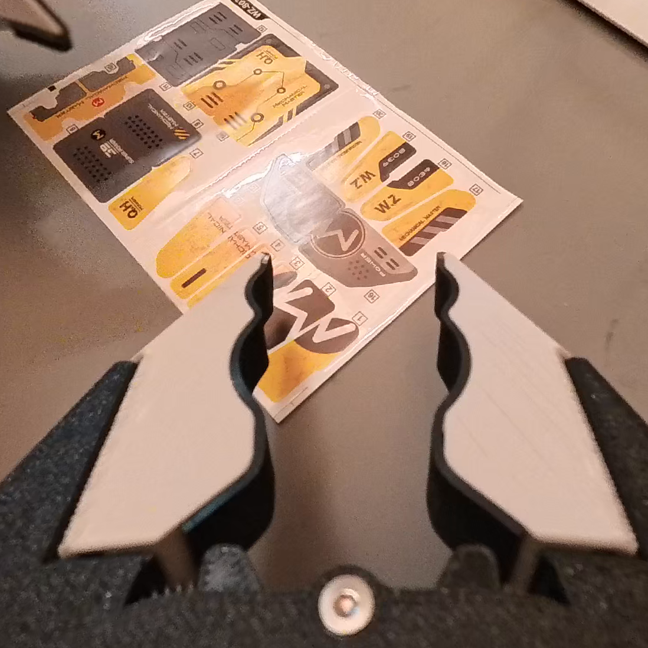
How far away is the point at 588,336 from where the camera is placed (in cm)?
16.3

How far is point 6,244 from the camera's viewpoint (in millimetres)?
197

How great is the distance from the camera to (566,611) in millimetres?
51

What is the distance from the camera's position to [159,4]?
0.24 metres

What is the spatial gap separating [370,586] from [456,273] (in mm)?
82

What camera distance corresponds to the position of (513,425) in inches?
3.05

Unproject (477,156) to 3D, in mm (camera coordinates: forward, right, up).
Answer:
(196, 67, 72)

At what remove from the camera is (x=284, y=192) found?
0.20m

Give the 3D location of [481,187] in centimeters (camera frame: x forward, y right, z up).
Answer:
(19.0, 6.7, 5.7)

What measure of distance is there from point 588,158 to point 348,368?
0.14 meters

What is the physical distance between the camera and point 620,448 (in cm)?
7.2

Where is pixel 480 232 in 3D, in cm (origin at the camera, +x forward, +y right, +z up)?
(18.2, 6.3, 3.7)

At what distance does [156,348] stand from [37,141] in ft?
0.56

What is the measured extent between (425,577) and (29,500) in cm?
11.2

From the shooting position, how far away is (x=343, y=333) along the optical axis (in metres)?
0.17

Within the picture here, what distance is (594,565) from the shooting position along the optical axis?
0.06 m
